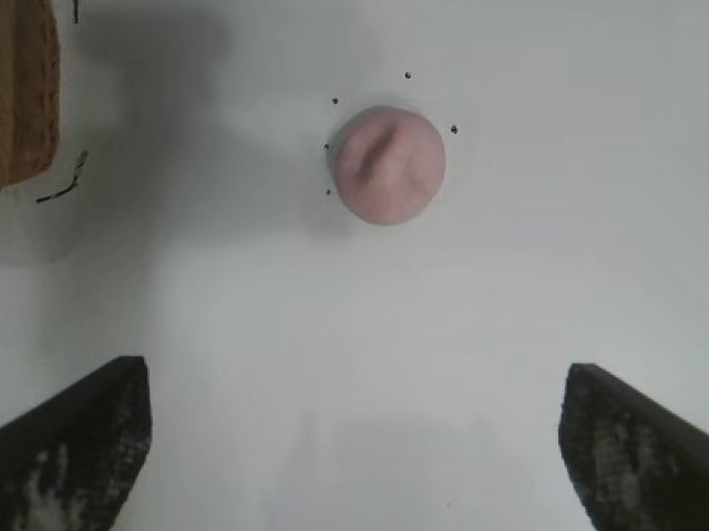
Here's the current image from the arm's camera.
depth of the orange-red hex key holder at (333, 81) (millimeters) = can't see any orange-red hex key holder
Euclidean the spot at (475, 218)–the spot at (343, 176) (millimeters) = 67
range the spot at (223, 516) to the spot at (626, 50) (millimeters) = 305
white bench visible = yes
